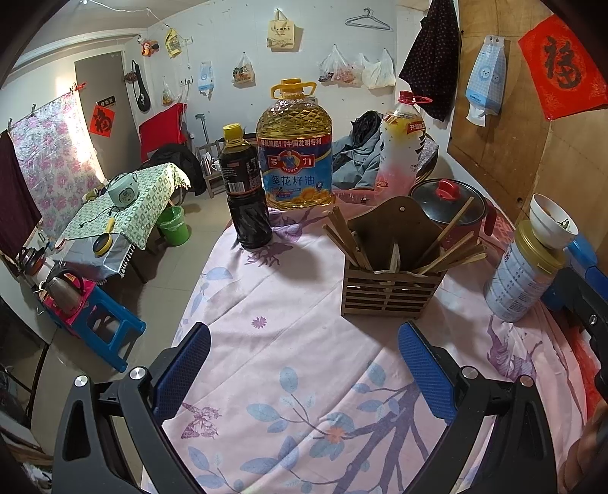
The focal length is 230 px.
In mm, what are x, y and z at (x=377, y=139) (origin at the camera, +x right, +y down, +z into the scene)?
(347, -573, 982)

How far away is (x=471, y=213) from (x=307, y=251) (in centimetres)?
34.3

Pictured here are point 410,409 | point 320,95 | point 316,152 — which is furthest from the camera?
point 320,95

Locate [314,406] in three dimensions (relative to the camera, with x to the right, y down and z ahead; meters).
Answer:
(0.014, 0.207, 0.282)

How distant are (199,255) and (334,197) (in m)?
1.33

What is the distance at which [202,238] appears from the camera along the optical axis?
5.651 ft

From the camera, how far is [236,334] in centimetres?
36.6

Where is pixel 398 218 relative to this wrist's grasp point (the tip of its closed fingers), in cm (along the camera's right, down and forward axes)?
(12.9, -9.0, 17.0)

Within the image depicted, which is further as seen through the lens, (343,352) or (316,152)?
(316,152)

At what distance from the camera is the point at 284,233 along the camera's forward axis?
53.8cm

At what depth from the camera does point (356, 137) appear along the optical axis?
1.09 meters

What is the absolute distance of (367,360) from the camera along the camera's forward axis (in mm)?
328

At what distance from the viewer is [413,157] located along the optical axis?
438 millimetres

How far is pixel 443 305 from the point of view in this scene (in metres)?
0.38

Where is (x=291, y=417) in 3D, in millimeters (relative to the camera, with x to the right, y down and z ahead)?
(-19, 221, 271)

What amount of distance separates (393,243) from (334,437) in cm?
28.7

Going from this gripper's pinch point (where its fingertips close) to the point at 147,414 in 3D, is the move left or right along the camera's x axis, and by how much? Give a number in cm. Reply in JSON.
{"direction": "left", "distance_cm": 4.8}

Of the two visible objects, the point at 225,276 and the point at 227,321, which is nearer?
the point at 227,321

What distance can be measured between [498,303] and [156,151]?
8.926 ft

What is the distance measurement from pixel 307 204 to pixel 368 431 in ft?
1.51

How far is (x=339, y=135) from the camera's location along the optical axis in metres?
2.23

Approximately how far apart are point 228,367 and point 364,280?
24.6 cm

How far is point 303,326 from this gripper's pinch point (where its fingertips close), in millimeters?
257

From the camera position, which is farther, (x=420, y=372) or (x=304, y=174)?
(x=304, y=174)

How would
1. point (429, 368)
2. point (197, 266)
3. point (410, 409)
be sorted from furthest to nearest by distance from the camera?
1. point (197, 266)
2. point (410, 409)
3. point (429, 368)

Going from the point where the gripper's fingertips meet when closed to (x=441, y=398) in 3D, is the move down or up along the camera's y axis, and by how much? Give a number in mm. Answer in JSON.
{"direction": "down", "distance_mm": 18}

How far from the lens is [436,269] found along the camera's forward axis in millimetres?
280
